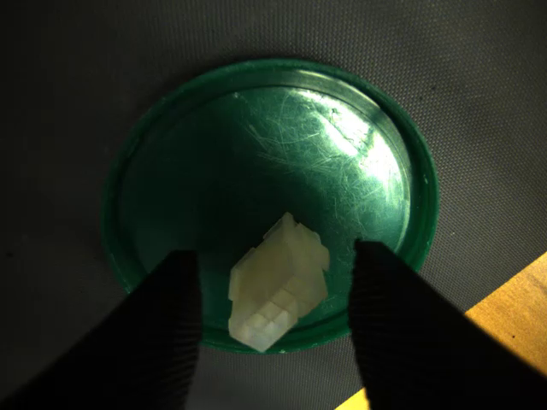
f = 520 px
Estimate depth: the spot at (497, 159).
15 cm
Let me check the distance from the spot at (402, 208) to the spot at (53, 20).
10 cm
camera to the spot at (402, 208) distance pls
15 cm
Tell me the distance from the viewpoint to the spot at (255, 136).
13 cm
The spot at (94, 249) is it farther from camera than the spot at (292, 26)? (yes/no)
yes
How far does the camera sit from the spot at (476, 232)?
16 cm
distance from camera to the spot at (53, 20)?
12 cm
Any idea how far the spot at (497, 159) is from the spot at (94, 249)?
12 cm
